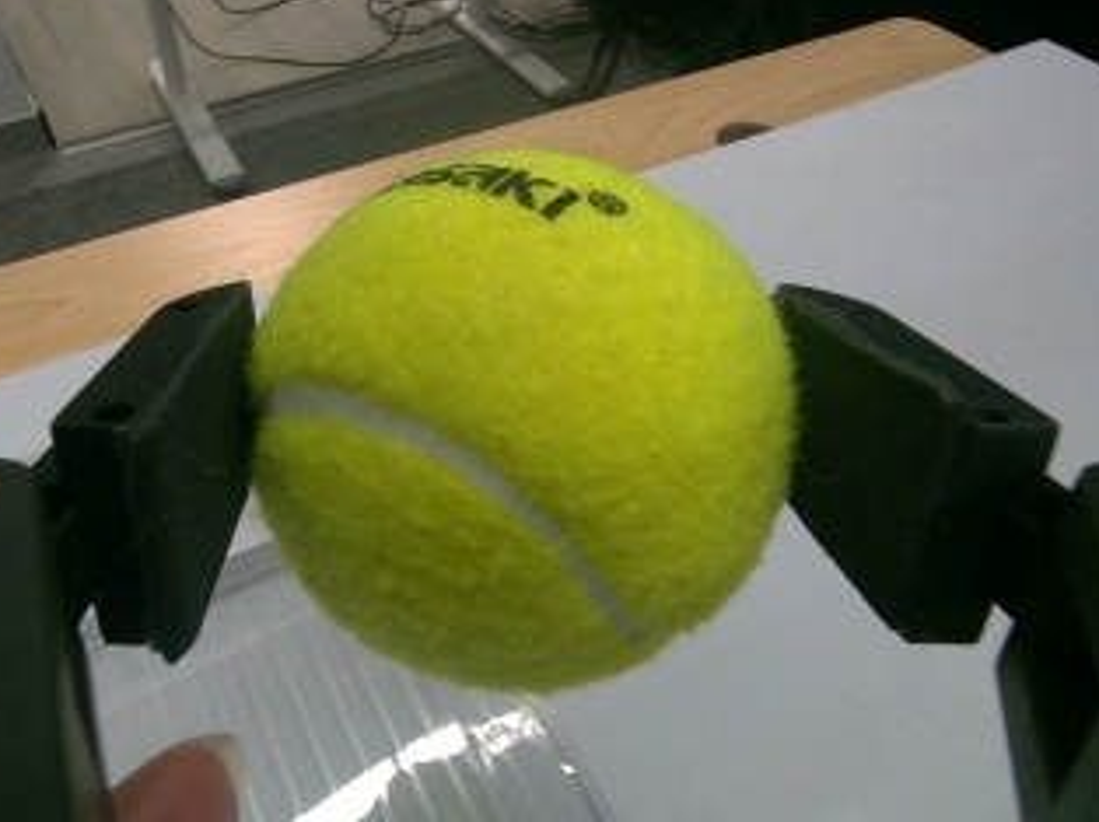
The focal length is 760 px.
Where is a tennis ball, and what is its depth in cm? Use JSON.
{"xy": [519, 358], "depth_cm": 7.7}
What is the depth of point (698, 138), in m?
0.475
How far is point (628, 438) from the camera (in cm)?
7.7
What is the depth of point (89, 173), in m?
1.503
